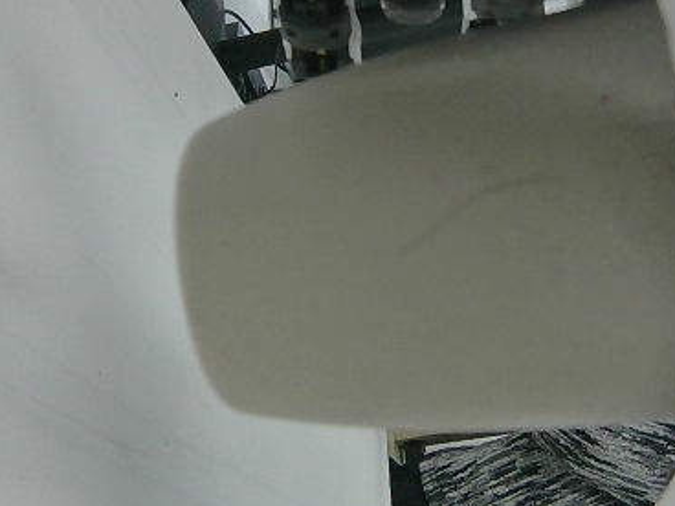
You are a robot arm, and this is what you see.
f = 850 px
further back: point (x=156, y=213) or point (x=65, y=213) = point (x=156, y=213)
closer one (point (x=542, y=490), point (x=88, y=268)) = point (x=88, y=268)
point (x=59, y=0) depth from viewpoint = 53.4cm
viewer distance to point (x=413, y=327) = 11.3cm
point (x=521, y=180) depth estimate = 10.5cm
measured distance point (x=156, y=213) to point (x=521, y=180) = 54.8cm
